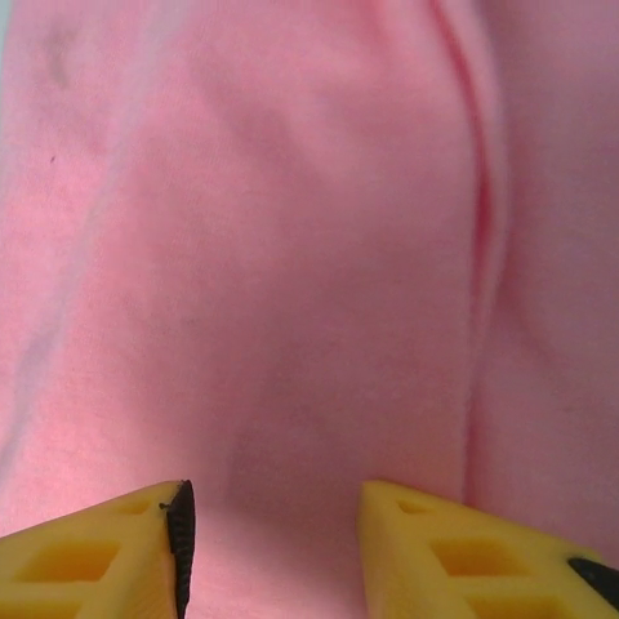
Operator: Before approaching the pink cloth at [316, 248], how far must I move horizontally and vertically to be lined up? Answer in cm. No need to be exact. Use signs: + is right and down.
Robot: 1, -4
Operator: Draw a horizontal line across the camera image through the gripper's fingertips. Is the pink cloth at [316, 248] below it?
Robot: No
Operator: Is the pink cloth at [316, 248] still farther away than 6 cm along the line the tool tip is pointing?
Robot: No
